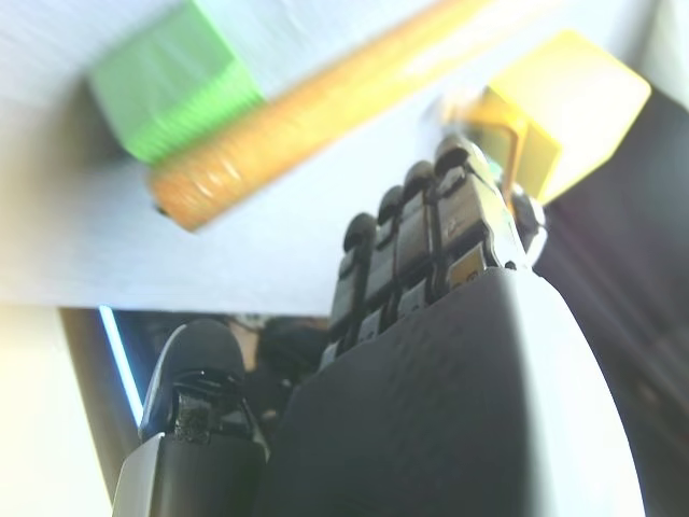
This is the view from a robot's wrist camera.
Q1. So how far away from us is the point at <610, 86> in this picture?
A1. Relative to the camera, the point at <610, 86> sits at a depth of 0.327 metres.

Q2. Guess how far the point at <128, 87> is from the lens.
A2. Relative to the camera, the point at <128, 87> sits at a depth of 0.140 metres.

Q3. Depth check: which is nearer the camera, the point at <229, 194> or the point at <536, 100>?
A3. Of the point at <229, 194> and the point at <536, 100>, nearest the camera position is the point at <229, 194>.

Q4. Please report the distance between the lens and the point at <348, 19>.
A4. Measured from the camera, the point at <348, 19> is 0.205 metres away.

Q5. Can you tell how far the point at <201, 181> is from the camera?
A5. The distance between the camera and the point at <201, 181> comes out to 0.140 metres.

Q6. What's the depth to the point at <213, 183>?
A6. From the lens, the point at <213, 183> is about 0.141 metres away.

